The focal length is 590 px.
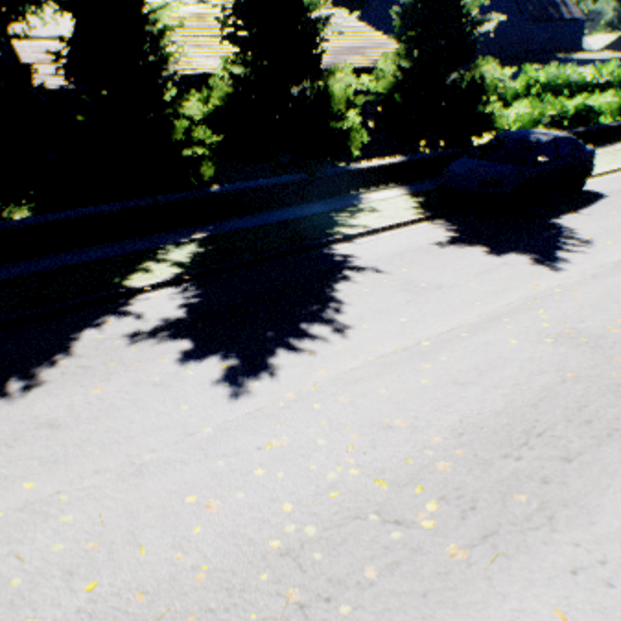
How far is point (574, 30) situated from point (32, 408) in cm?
6337

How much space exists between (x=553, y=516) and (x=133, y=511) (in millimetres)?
3357

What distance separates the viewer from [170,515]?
478cm

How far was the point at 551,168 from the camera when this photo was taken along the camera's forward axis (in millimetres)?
14878

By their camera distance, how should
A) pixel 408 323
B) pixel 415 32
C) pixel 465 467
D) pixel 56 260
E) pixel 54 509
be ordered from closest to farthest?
pixel 54 509 → pixel 465 467 → pixel 408 323 → pixel 56 260 → pixel 415 32

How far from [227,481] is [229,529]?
1.94ft

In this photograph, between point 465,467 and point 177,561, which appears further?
point 465,467

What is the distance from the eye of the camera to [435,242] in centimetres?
1220

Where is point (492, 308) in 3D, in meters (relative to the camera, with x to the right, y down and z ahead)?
(2.63, -0.03, 8.77)

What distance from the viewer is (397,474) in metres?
5.25

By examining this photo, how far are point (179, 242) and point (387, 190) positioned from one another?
23.3ft

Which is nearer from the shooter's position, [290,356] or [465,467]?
[465,467]

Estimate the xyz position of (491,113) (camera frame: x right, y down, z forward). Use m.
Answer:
(6.09, -6.72, 20.41)

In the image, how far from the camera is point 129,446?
5.66 m

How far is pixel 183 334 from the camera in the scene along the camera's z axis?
8.15 meters

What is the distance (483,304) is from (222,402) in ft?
14.6

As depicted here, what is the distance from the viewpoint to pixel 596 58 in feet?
167

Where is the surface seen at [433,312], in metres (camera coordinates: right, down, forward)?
(1.76, 0.03, 8.69)

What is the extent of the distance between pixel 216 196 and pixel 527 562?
11506 mm

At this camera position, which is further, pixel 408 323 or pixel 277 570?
pixel 408 323

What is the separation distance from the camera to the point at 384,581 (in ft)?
13.7

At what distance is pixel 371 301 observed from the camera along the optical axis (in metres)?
9.16

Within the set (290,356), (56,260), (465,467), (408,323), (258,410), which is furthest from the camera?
(56,260)
